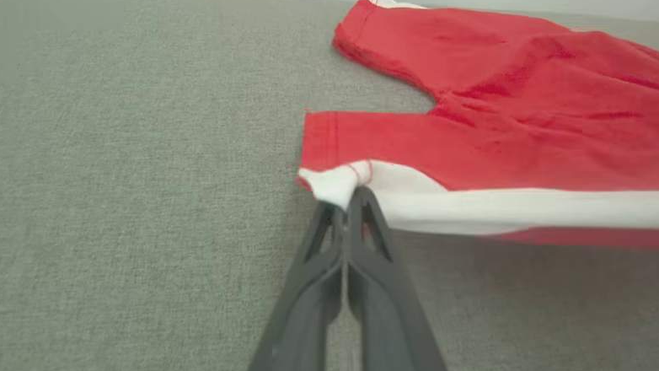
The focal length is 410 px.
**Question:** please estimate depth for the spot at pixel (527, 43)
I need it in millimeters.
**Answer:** 304 mm

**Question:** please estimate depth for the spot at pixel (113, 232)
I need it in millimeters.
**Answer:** 198 mm

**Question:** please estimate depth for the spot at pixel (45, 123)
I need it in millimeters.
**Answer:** 241 mm

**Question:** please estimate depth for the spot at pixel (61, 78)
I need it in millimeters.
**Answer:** 274 mm

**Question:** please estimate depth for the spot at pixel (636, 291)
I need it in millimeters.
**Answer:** 205 mm

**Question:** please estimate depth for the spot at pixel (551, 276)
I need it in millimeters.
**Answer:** 206 mm

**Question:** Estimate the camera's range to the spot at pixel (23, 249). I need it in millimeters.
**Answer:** 187 mm

